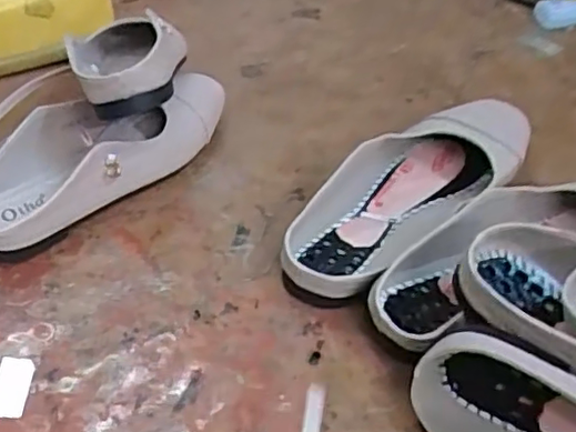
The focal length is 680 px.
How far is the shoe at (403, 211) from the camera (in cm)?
47.6
